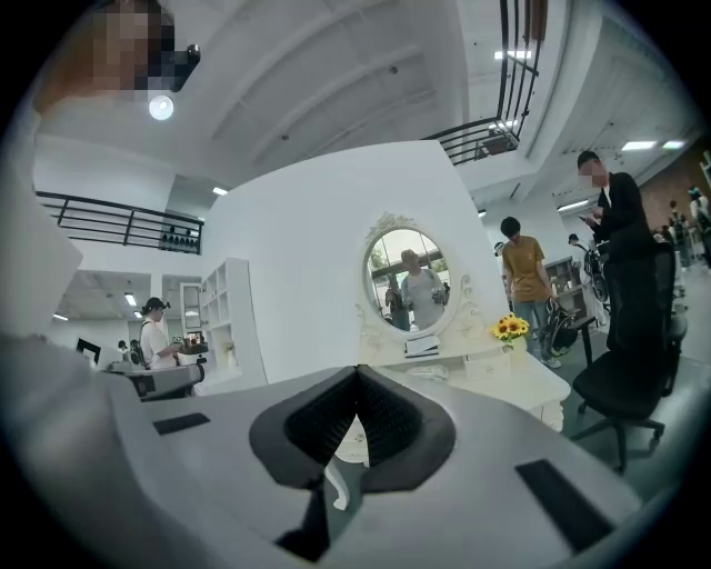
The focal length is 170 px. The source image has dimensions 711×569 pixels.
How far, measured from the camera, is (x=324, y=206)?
1.138 m

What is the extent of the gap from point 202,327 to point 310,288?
184.0 centimetres

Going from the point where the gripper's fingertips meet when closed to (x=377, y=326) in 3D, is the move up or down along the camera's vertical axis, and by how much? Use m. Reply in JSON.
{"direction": "down", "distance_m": 0.177}

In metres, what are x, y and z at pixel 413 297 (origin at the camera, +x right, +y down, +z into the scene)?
(0.303, 0.069, 0.862)

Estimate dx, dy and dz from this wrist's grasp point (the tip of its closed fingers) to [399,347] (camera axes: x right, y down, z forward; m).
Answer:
(0.234, 0.280, 0.738)

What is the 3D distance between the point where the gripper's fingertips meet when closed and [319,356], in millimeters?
1117

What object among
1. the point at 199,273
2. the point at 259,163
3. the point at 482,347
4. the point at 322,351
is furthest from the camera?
the point at 259,163

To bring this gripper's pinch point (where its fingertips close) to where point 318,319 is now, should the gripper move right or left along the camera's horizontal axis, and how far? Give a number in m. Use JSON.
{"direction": "left", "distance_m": 0.253}

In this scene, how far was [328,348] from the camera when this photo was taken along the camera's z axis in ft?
3.502

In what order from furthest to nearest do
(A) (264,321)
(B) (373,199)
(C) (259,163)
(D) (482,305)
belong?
(C) (259,163) > (A) (264,321) > (B) (373,199) > (D) (482,305)

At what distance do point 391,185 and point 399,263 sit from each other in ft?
1.611

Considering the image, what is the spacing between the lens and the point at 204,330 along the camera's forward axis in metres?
1.685

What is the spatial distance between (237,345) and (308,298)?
85.4 cm

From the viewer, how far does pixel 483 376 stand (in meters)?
0.490

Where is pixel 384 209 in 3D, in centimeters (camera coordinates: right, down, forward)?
(16.7, -43.9, 93.0)

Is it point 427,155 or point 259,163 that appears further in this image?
point 259,163

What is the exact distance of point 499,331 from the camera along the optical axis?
1.914 ft

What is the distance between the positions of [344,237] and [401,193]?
1.417 ft

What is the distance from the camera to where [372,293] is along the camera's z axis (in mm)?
953

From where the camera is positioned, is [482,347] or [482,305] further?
[482,305]

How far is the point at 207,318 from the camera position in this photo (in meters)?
1.672

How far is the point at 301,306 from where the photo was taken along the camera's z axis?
3.922ft

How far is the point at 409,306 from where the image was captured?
86.8 cm

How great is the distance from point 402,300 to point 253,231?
1.654 meters

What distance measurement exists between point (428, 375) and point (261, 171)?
19.151 ft

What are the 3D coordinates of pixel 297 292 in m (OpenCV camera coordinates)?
(-0.445, 0.064, 1.221)

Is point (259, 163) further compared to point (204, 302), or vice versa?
point (259, 163)
